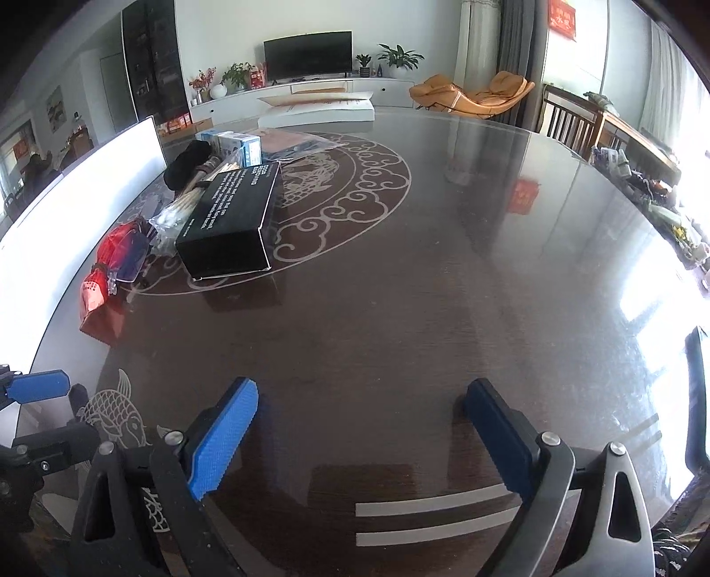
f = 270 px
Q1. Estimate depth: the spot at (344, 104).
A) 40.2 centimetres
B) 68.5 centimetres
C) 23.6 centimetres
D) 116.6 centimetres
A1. A)

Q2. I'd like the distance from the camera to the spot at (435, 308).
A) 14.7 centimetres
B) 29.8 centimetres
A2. A)

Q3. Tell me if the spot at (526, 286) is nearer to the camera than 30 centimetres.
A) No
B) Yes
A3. B)

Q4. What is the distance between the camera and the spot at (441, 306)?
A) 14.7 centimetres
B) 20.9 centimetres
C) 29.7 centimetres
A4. A)

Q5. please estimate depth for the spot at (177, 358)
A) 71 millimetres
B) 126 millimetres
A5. B)

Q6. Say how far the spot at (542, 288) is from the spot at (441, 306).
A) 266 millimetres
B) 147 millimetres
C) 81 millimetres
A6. C)

